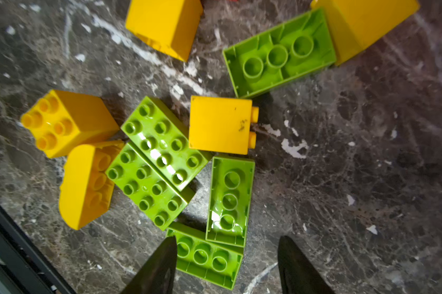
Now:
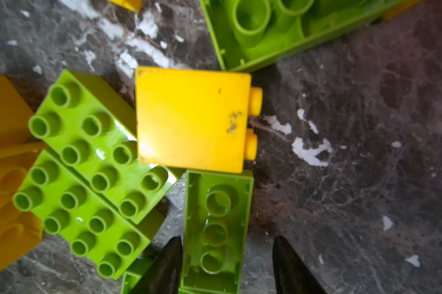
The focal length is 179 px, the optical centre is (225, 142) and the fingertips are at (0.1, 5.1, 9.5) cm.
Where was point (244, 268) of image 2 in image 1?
[249, 232]
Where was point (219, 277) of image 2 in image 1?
[232, 234]
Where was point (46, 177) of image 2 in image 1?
[129, 159]
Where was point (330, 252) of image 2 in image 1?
[311, 221]
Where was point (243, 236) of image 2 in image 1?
[248, 202]
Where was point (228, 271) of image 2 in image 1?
[237, 230]
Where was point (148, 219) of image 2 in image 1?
[186, 190]
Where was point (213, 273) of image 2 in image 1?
[227, 230]
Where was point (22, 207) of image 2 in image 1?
[111, 178]
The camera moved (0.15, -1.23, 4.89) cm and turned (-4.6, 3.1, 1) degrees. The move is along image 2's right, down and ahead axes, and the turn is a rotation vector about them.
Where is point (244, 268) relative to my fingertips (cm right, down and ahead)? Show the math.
Same point in image 1: (249, 232)
Lens distortion: small
Corrected for the turn = (249, 232) rotated by (4.6, -3.1, -1) degrees = (240, 214)
Parallax in y = 214 - 268 = -54 px
Pixels from centre = 214 - 142 = 72 px
Depth = (focal length * move down - pixels from centre * move ahead) / parallax = (179 * (-1.23) - 72 * 4.89) / (-54) = (-220.17 - 352.08) / (-54) = -572.25 / (-54) = 10.6 cm
Right of the camera ≈ 1.1 cm
Down from the camera ≈ 7.0 cm
Offset = (right, down, depth) - fingertips = (1.1, 7.0, 10.6) - (0.1, 5.1, 9.5) = (1.0, 1.9, 1.1) cm
Would the fingertips close on that exact spot? no
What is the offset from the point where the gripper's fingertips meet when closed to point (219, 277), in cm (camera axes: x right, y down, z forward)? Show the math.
Same point in image 1: (232, 234)
Lens distortion: small
Corrected for the turn = (232, 234) rotated by (4.6, -3.1, -1) degrees = (224, 216)
Parallax in y = 216 - 277 = -61 px
Pixels from centre = 216 - 142 = 74 px
Depth = (focal length * move down - pixels from centre * move ahead) / parallax = (179 * (-1.23) - 74 * 4.89) / (-61) = (-220.17 - 361.86) / (-61) = -582.03 / (-61) = 9.5 cm
Right of the camera ≈ -0.3 cm
Down from the camera ≈ 6.7 cm
Offset = (right, down, depth) - fingertips = (-0.3, 6.7, 9.5) - (0.1, 5.1, 9.5) = (-0.4, 1.6, 0.0) cm
Would the fingertips close on that exact spot? maybe
